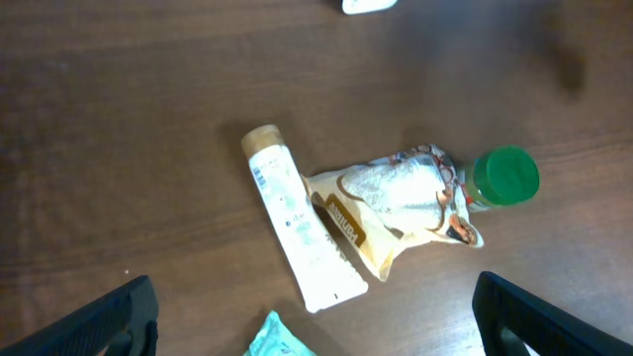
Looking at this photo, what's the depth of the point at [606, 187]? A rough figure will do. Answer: Depth: 18 inches.
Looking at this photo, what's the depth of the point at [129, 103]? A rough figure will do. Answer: Depth: 16 inches.
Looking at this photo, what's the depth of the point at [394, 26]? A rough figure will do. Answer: Depth: 19 inches.
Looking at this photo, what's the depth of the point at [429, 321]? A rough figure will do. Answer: Depth: 15 inches.
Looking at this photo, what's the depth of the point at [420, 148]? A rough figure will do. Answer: Depth: 17 inches.
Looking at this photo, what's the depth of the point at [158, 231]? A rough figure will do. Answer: Depth: 14 inches.
